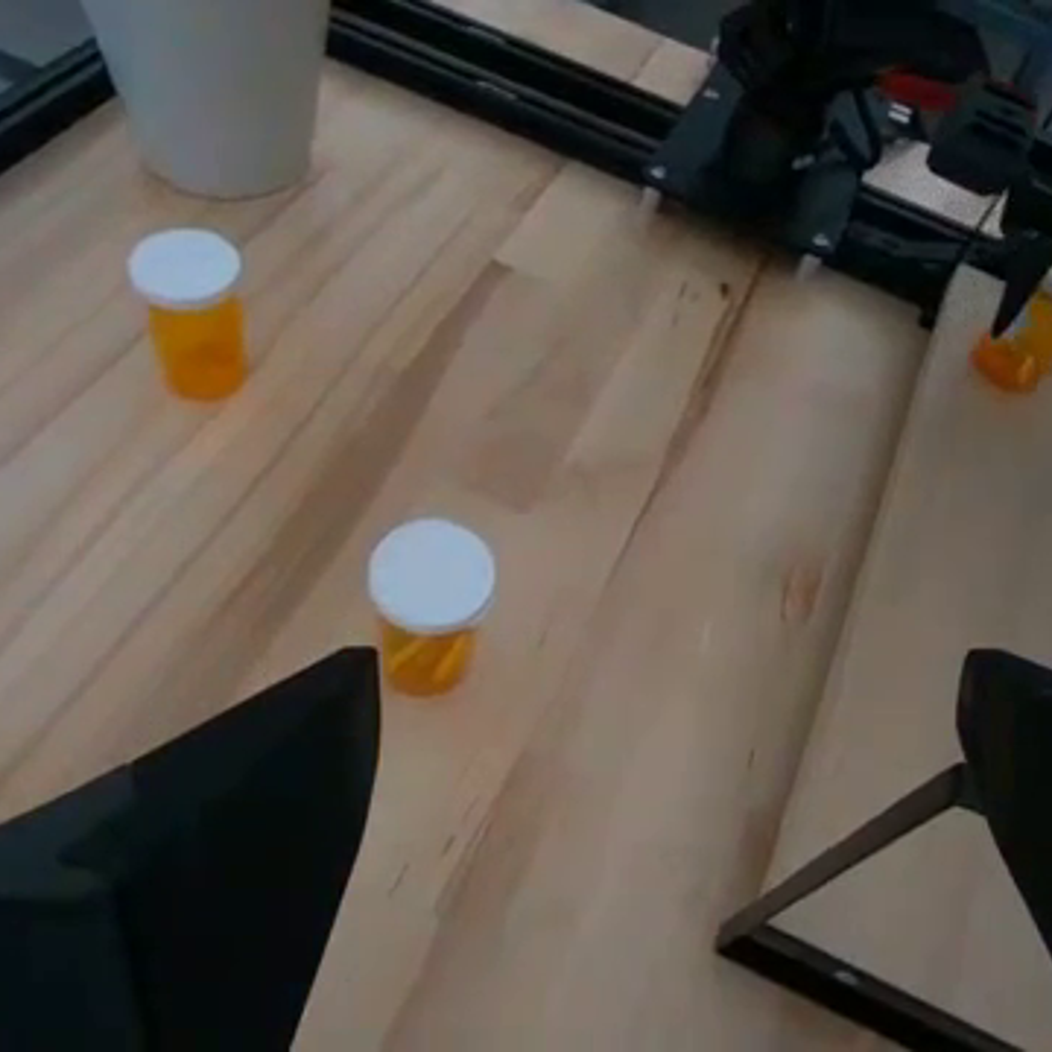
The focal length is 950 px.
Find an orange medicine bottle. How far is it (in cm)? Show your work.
Location: (188, 261)
Opposite edges: (183, 228), (193, 398)
Span in the image = √((193 − 183)² + (398 − 228)²) = 170 px
Real span ≈ 7.6 cm
Distance = focal length × real span / span in the image = 950 × 7.6 / 170 = 42.5 cm
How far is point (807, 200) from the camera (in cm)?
58.3
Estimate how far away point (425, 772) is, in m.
0.369
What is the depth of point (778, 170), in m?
0.572
